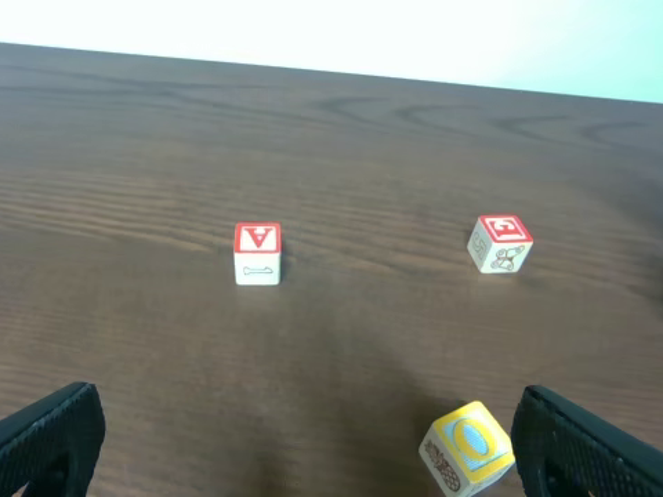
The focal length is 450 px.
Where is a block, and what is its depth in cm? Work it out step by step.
Pixel: (464, 449)
Edges: (432, 472), (501, 429)
Apparent size = √((501 - 432)² + (472 - 429)²) = 81 px
Actual size ≈ 3.9 cm
Distance = focal length · actual size / apparent size = 450 · 3.9 / 81 = 21.7 cm
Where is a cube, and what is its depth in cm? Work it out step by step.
Pixel: (256, 236)
Edges: (258, 222), (258, 285)
Apparent size = 285 - 222 = 63 px
Actual size ≈ 4.2 cm
Distance = focal length · actual size / apparent size = 450 · 4.2 / 63 = 30.0 cm
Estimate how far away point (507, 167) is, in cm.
43.5
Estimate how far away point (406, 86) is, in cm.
55.9
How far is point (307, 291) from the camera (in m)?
0.305
